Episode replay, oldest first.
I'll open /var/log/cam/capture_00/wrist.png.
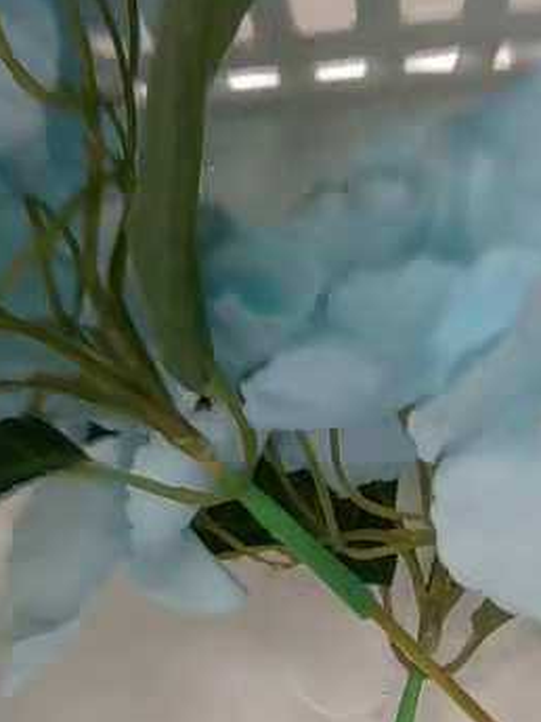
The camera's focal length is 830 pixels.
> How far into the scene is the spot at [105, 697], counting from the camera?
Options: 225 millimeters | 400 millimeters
225 millimeters
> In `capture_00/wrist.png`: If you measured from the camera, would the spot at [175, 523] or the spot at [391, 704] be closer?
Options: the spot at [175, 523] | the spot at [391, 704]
the spot at [175, 523]
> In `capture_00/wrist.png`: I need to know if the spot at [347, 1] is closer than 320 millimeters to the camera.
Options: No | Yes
Yes
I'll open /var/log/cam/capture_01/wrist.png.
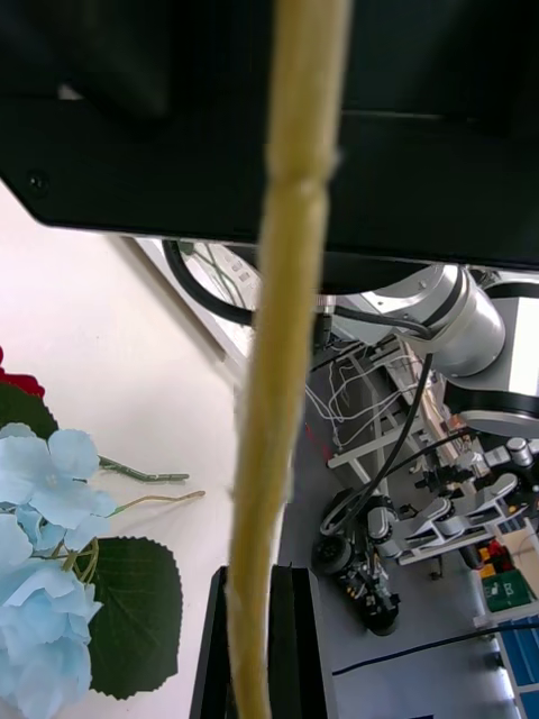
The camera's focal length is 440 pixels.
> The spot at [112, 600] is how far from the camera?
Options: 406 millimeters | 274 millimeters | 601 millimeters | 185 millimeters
274 millimeters
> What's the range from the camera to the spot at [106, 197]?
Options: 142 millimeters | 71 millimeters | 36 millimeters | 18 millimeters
71 millimeters
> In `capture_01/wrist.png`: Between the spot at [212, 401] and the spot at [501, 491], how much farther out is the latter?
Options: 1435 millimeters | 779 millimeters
1435 millimeters
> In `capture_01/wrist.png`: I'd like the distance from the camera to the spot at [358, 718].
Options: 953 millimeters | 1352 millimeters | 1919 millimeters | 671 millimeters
1919 millimeters
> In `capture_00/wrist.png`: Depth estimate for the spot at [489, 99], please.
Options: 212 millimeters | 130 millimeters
212 millimeters
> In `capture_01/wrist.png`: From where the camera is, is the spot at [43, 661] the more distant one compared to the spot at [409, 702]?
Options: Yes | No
No
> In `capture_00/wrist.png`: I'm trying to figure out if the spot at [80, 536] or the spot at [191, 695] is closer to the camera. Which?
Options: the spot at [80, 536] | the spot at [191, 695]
the spot at [80, 536]
